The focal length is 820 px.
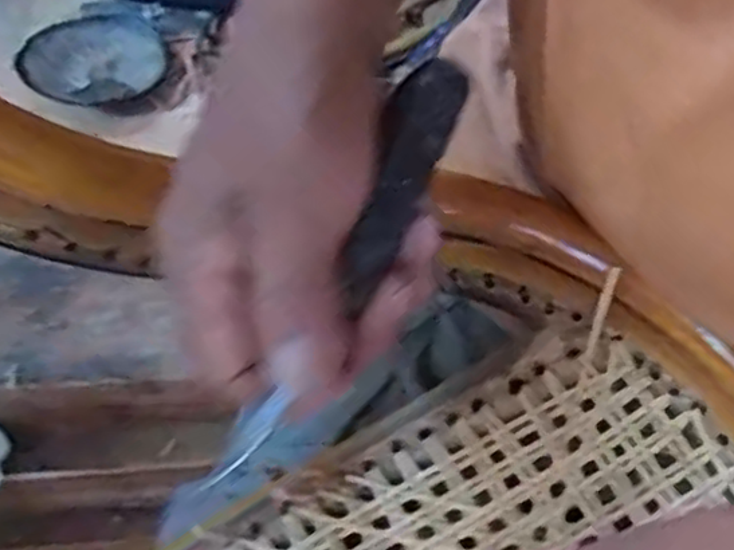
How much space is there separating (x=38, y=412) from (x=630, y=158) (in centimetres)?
39.2

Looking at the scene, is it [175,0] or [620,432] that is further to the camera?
[175,0]

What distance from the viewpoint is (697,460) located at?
278 mm

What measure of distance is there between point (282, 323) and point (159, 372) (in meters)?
0.283

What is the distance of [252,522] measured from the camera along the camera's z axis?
33.3 centimetres

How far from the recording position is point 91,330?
1.656 feet

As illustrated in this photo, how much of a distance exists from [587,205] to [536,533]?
4.91 inches

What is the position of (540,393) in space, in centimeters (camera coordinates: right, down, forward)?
(6.8, 4.6, 31.0)

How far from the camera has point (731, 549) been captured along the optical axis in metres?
0.211

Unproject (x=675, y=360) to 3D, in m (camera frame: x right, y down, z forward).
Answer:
(0.118, 0.033, 0.298)

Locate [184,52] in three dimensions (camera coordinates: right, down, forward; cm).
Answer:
(-13.2, -16.5, 64.9)

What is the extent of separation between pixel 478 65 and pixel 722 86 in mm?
206

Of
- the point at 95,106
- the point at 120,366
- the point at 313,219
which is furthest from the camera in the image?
the point at 95,106

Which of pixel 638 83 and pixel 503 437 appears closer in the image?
pixel 638 83

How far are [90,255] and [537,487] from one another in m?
0.180

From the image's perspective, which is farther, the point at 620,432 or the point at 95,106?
the point at 95,106

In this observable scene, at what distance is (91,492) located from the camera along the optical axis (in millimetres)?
543

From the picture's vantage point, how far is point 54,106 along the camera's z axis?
1.934ft

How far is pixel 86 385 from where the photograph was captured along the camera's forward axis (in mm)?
493

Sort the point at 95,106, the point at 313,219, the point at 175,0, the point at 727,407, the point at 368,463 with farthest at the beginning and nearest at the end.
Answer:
1. the point at 175,0
2. the point at 95,106
3. the point at 368,463
4. the point at 727,407
5. the point at 313,219

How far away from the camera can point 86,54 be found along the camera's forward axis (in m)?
0.636

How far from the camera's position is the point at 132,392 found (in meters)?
0.497

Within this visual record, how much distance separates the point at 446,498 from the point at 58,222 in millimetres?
167
